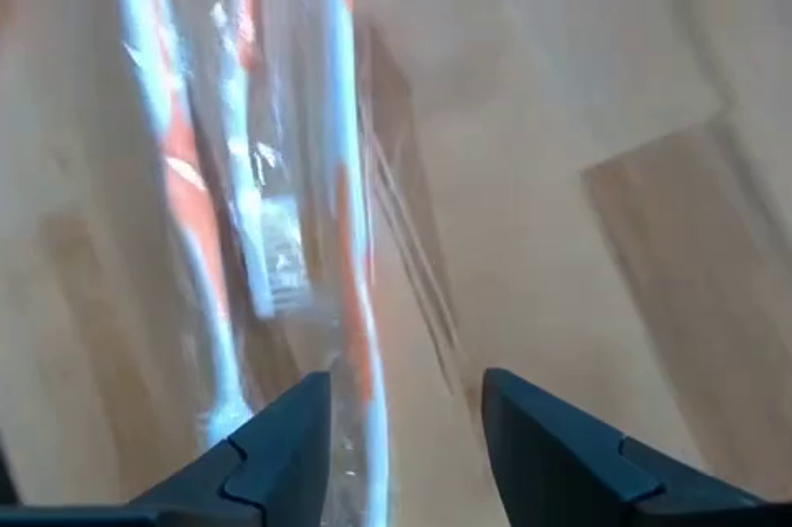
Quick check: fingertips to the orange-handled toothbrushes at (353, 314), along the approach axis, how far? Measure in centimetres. 3.7 cm from the fingertips.
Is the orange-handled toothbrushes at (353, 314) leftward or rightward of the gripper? Looks like left.
